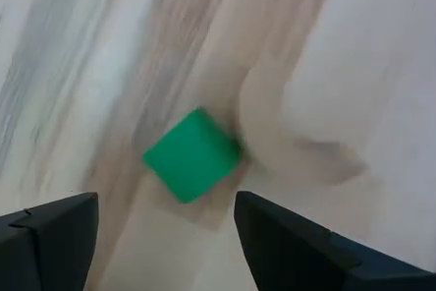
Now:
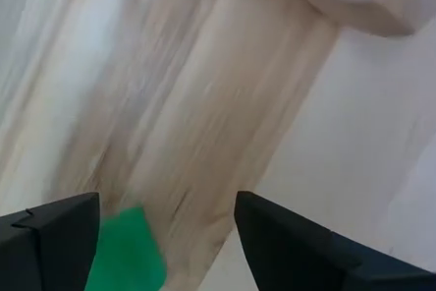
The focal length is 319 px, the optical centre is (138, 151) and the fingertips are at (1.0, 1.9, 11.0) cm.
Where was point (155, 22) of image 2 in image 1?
[178, 14]
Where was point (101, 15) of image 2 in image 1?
[135, 12]
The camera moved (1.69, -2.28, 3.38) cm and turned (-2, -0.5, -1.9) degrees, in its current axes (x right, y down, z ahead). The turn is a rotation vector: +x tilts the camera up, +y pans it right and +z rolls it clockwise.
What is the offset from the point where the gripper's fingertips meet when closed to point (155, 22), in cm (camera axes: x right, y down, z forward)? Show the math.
In image 1: (178, 14)
Lens distortion: small
Corrected for the turn = (178, 14) rotated by (2, 0.5, 1.9) degrees = (186, 2)
Disparity in x = 186 − 155 = 31 px
Pixels from centre = 186 − 138 = 48 px
Depth = (focal length × move right − pixels from centre × move ahead) ÷ disparity = (319 × 1.69 − 48 × 3.38) ÷ 31 = (539.11 − 162.24) ÷ 31 = 376.87 ÷ 31 = 12.2 cm
Right of the camera = (x − centre x) × depth ÷ focal length = (155 − 138) × 12.2 ÷ 319 = 0.7 cm
Down from the camera = (y − centre y) × depth ÷ focal length = (22 − 151) × 12.2 ÷ 319 = -4.9 cm
Offset = (right, down, depth) − fingertips = (0.7, -4.9, 12.2) − (1.0, 1.9, 11.0) = (-0.3, -6.8, 1.2) cm
Between the fingers? no
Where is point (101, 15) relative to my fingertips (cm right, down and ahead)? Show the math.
In image 1: (135, 12)
Lens distortion: small
Corrected for the turn = (135, 12) rotated by (2, 0.5, 1.9) degrees = (143, -1)
Disparity in x = 143 − 101 = 42 px
Pixels from centre = 143 − 138 = 5 px
Depth = (focal length × move right − pixels from centre × move ahead) ÷ disparity = (319 × 1.69 − 5 × 3.38) ÷ 42 = (539.11 − 16.9) ÷ 42 = 522.21 ÷ 42 = 12.4 cm
Right of the camera = (x − centre x) × depth ÷ focal length = (101 − 138) × 12.4 ÷ 319 = -1.4 cm
Down from the camera = (y − centre y) × depth ÷ focal length = (15 − 151) × 12.4 ÷ 319 = -5.3 cm
Offset = (right, down, depth) − fingertips = (-1.4, -5.3, 12.4) − (1.0, 1.9, 11.0) = (-2.4, -7.2, 1.4) cm
Between the fingers? no
